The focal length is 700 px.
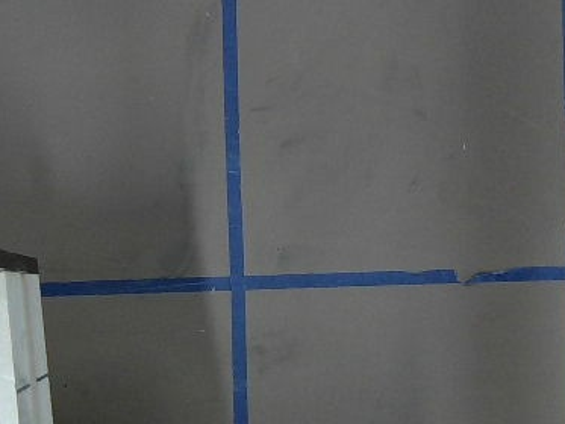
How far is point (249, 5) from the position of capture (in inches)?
19.20

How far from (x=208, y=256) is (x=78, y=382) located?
0.413 ft

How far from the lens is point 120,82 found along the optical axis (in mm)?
480

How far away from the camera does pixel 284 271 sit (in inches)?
19.32

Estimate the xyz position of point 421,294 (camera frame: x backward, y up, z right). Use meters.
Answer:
(-0.499, -0.058, 0.098)

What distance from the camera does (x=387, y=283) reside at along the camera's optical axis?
0.497 m

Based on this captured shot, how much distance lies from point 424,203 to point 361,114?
0.252 feet

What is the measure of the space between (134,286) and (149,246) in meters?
0.030

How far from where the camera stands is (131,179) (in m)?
0.481

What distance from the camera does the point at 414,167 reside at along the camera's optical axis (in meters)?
0.499

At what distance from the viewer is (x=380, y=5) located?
496 millimetres

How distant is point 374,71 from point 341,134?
49 mm

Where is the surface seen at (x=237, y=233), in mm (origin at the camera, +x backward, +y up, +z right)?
(-488, -15, -32)

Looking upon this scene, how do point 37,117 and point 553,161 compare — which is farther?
point 553,161

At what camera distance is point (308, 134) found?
492 mm

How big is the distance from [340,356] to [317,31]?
8.95 inches

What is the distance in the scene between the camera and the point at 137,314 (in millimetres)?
482

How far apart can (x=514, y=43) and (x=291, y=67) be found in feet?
0.515

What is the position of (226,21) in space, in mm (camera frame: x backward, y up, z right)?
(-486, 131, -39)
